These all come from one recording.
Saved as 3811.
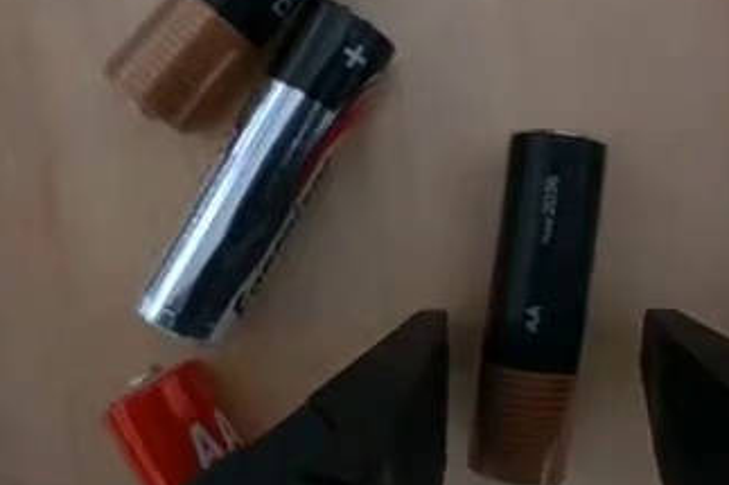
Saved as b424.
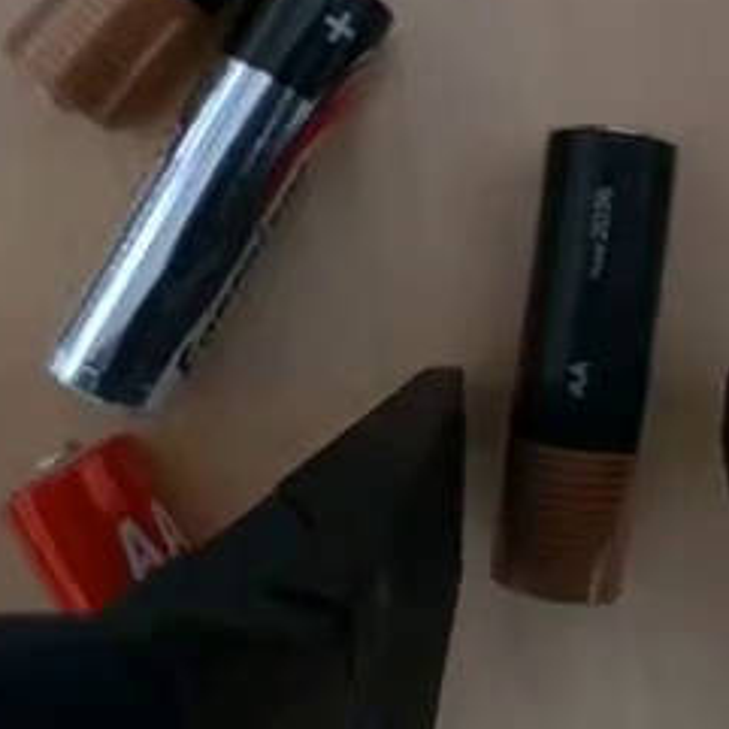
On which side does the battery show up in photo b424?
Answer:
Right.
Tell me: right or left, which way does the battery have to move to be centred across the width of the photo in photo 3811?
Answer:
Left.
